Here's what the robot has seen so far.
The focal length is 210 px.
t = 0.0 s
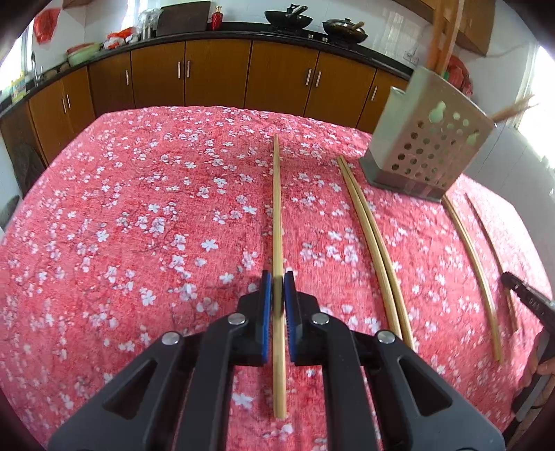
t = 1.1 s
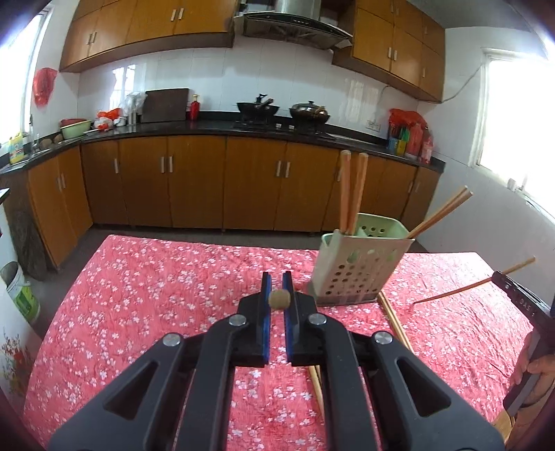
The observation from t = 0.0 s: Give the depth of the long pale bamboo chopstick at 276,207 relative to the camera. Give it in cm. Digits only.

16.6

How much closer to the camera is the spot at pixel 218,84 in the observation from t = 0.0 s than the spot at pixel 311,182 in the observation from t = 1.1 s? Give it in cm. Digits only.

43.5

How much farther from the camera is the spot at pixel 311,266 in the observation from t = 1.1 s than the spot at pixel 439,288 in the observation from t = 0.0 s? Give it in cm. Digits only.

26.6

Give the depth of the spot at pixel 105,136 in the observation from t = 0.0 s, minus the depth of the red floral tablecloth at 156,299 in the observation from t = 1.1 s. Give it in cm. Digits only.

-7.5

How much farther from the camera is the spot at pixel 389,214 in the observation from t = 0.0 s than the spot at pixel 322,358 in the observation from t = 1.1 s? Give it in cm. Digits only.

13.2

